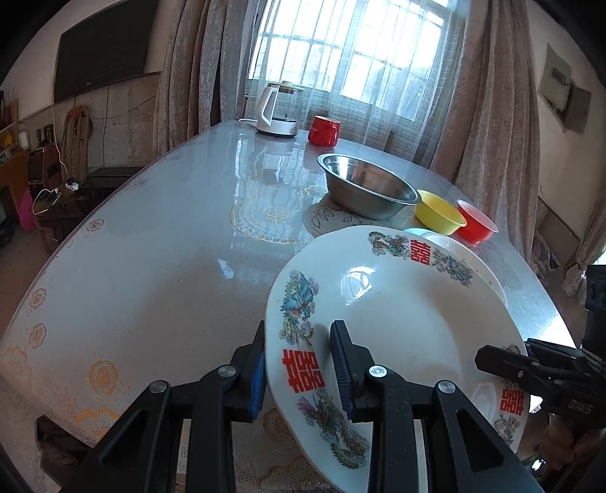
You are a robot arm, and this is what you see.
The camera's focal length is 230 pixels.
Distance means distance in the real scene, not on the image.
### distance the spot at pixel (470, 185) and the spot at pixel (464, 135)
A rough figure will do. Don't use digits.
Twenty-seven centimetres

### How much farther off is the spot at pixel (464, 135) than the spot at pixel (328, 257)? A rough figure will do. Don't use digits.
Sixty-seven centimetres

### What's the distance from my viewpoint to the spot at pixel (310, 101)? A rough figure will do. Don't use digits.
Ninety-five centimetres

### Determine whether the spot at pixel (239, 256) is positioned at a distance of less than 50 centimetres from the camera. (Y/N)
Y

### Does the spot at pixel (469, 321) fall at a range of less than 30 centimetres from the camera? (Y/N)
Y

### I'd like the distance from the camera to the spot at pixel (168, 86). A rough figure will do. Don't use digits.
Seventy-six centimetres

